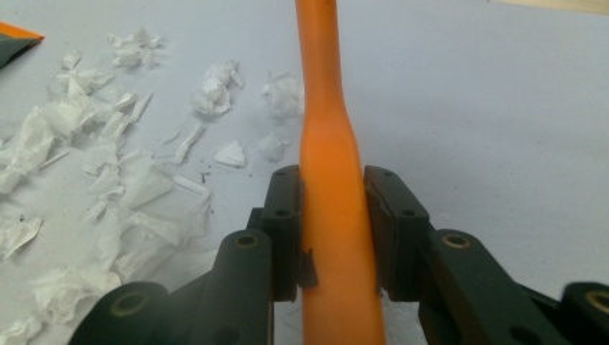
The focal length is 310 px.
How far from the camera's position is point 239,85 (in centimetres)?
22.9

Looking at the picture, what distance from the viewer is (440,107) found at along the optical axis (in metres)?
0.20

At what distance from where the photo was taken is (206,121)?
21.6 centimetres

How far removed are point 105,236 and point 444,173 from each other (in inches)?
7.78

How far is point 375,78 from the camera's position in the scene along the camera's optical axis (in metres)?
0.22

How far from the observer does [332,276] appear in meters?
0.08

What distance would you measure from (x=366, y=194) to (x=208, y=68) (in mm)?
195

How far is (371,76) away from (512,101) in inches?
3.55

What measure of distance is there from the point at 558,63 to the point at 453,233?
211 millimetres

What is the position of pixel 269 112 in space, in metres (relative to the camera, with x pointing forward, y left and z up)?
(0.213, 0.024, 0.040)

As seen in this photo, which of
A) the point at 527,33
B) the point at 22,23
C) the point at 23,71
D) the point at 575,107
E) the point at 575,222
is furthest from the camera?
the point at 22,23

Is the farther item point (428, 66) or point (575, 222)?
point (428, 66)

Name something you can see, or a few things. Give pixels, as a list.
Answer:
- orange-handled brush (326,144)

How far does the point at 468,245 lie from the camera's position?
67mm

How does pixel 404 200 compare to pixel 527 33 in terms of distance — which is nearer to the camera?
pixel 404 200

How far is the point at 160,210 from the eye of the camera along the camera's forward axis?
18.4cm

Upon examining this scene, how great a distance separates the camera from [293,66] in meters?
0.23

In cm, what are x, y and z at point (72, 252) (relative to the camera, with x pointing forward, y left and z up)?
(17.7, 13.2, -4.6)
